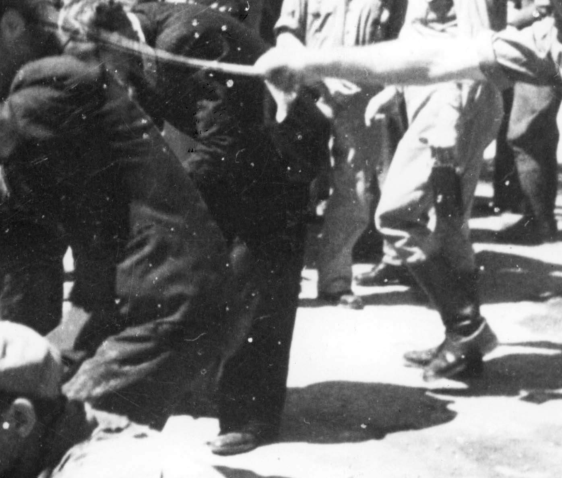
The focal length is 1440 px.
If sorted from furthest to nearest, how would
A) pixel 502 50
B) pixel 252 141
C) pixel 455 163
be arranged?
pixel 455 163 > pixel 252 141 > pixel 502 50

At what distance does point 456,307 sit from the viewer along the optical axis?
514 centimetres

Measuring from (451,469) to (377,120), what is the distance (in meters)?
1.85

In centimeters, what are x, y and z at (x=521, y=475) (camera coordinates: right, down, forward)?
(72, 71, 433)

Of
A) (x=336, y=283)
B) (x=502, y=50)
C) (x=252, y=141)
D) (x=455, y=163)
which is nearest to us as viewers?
(x=502, y=50)

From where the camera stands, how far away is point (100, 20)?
145 inches

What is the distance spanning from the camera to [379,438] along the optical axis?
465cm

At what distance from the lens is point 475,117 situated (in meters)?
5.21

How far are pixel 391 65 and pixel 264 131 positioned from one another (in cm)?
80

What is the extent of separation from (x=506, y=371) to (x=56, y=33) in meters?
2.45

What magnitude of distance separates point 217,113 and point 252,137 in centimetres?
14

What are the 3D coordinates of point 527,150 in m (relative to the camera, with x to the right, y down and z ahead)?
(1.24, -0.45, 7.29)

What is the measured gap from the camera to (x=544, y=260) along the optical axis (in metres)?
6.90

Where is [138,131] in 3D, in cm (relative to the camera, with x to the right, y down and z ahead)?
(-35, -26, 349)

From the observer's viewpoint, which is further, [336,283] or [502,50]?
[336,283]

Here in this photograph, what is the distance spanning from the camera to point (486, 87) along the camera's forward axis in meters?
5.21

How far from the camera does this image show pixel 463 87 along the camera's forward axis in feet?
16.8

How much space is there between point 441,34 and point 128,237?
1949mm

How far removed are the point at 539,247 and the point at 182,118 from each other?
340 cm

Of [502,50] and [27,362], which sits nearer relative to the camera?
[27,362]

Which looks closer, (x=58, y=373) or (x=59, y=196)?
(x=58, y=373)

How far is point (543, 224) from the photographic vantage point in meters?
7.40

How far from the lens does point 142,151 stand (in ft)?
11.5
